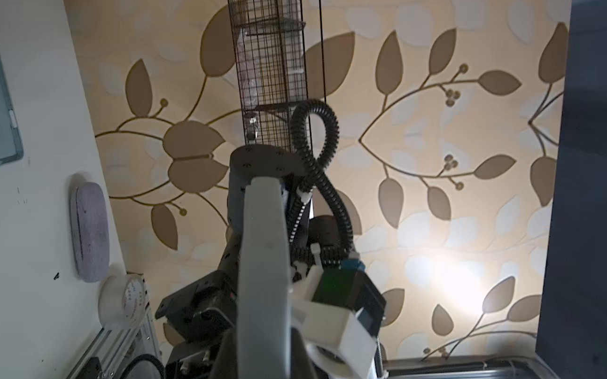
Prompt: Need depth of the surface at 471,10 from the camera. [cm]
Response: Its depth is about 62.1 cm.

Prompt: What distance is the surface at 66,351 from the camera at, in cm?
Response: Depth: 46.2 cm.

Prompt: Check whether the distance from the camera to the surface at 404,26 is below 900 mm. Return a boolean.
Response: True

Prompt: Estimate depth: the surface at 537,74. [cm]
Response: Estimated at 66.7 cm.

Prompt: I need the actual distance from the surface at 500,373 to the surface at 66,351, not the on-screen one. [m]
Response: 0.926 m

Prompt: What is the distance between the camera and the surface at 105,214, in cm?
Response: Estimated at 52.7 cm.

